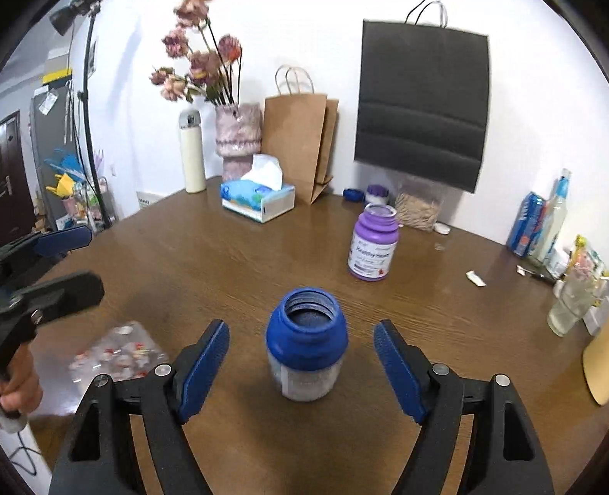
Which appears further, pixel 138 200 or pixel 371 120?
pixel 138 200

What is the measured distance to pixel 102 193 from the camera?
1.257 meters

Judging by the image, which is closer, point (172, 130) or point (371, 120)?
point (371, 120)

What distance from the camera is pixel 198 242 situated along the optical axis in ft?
1.302

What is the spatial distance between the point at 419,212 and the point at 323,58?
1.451 feet

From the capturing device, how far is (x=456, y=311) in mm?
279

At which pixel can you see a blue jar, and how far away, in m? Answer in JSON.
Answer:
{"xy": [307, 343], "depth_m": 0.140}

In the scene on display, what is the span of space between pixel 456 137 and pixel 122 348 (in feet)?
1.767

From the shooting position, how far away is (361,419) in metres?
0.166

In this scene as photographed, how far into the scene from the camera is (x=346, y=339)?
157 millimetres

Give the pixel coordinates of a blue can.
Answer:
(527, 224)

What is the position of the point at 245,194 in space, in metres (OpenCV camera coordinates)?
(-0.119, -0.107, 0.458)

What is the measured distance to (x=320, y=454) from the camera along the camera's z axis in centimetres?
13.8

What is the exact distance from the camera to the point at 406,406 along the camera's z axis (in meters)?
0.067

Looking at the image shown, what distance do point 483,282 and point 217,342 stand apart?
1.401 ft

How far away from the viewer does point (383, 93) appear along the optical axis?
14.12 inches

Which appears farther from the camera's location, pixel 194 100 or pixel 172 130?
pixel 172 130

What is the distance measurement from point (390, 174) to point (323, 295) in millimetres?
481

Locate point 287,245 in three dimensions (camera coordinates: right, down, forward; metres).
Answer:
(-0.028, -0.004, 0.400)
